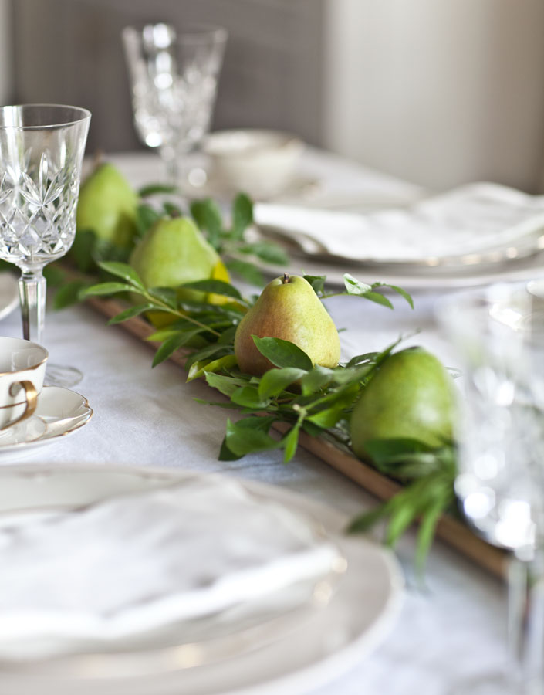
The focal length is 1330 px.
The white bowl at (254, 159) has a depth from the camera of 1185 mm.
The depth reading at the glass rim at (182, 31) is 1201 mm.
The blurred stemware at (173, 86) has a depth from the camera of 1163 mm.
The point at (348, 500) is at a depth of 676 mm.
